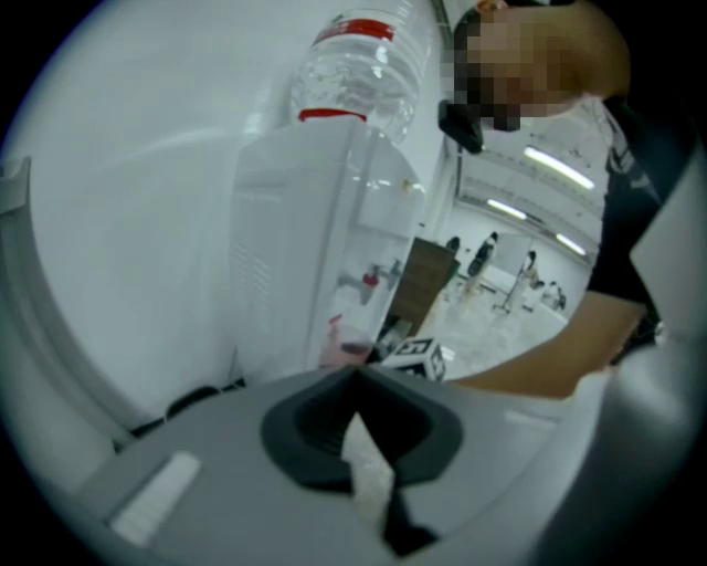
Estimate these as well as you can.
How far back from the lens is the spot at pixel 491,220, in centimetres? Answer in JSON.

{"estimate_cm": 399.8}

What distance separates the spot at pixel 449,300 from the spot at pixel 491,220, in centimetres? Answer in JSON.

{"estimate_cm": 364.4}

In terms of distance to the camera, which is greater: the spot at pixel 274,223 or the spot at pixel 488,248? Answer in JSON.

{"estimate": "spot at pixel 488,248"}

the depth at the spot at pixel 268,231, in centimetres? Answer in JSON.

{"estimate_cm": 19.4}

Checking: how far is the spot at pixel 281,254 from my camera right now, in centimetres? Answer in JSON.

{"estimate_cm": 18.6}

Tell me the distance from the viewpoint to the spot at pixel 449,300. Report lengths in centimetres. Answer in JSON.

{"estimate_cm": 249.0}

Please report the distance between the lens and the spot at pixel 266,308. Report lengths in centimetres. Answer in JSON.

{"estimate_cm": 23.2}

